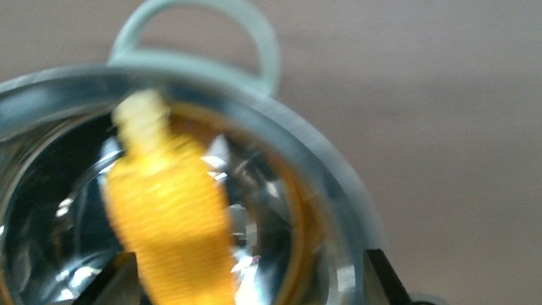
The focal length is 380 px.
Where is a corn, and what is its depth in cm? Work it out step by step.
Location: (172, 233)
Edge pixels: (122, 241), (226, 208)
Apparent size = √((226 − 122)² + (241 − 208)²) = 109 px
Physical size ≈ 5.5 cm
Distance = focal length × physical size / apparent size = 380 × 5.5 / 109 = 19.2 cm
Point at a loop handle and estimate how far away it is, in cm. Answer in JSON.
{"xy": [206, 16], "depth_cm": 28.1}
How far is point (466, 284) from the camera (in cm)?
34.8
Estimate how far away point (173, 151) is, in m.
0.18
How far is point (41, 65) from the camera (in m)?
0.27
